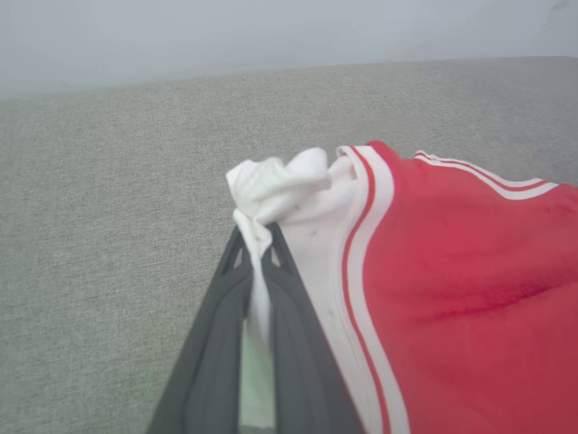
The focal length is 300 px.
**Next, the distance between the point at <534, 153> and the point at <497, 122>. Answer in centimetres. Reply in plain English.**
Taking depth into account, the point at <534, 153> and the point at <497, 122> are 4.8 cm apart.

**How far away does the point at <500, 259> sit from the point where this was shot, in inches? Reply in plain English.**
From the lens, the point at <500, 259> is about 7.7 in away.

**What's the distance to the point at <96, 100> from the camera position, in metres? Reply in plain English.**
The point at <96, 100> has a depth from the camera of 0.275 m.

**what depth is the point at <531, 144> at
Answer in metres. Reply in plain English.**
The distance from the camera to the point at <531, 144> is 0.290 m.

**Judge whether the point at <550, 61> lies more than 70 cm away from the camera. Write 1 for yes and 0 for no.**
0

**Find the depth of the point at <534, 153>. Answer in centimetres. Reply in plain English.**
The depth of the point at <534, 153> is 28.2 cm.

